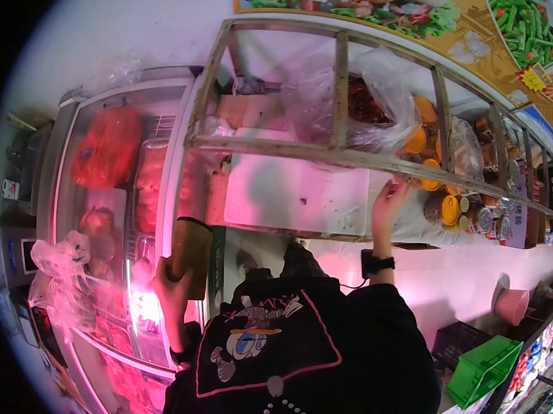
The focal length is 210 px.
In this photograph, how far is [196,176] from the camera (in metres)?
0.71

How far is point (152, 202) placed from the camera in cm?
74.1

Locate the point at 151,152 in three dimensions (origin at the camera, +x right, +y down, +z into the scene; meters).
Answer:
(-0.536, -0.224, 0.765)

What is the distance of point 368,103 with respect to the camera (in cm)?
47.7

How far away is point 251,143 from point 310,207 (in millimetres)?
311

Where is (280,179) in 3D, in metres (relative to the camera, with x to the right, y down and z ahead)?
(0.012, -0.081, 0.618)

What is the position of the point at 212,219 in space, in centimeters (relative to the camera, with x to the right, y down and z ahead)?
(-19.1, 3.6, 61.7)

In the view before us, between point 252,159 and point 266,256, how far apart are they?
811 millimetres

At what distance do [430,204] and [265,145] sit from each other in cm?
59.2

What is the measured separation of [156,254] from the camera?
51.7cm

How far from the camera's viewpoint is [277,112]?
1.995 ft

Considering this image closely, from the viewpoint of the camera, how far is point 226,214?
24.28 inches

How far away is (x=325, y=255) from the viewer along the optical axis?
1.30 m

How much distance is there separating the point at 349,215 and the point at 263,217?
0.26 metres

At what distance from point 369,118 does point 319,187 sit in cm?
24.8

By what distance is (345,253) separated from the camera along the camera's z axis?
3.846ft

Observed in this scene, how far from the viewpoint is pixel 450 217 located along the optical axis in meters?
0.51

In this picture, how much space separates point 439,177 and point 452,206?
27.8 cm
